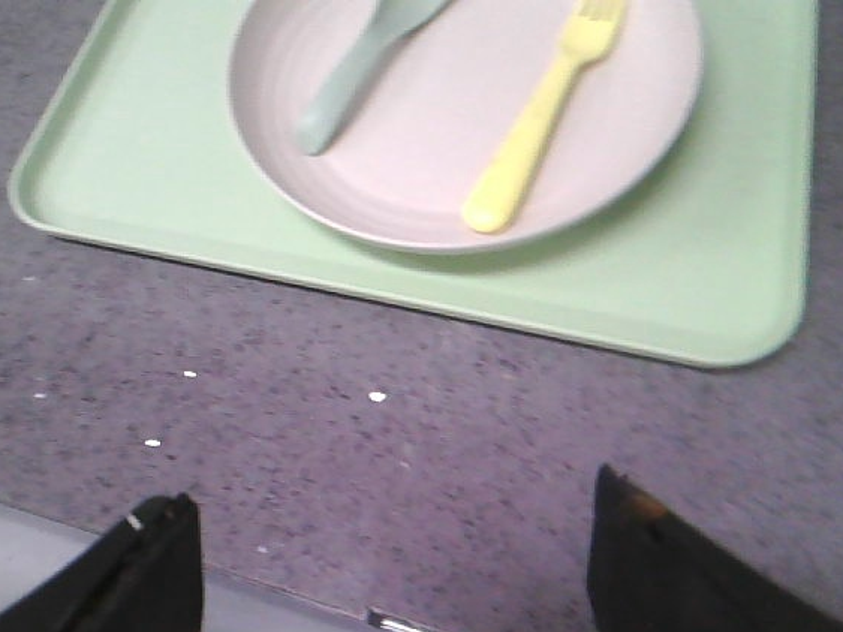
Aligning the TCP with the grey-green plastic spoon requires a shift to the left.
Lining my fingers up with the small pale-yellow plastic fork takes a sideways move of 10.2 centimetres to the right.
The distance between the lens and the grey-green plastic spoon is 37.7 centimetres.
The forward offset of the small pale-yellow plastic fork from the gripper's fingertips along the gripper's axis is 30.9 centimetres.
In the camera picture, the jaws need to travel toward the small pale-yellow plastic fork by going up.
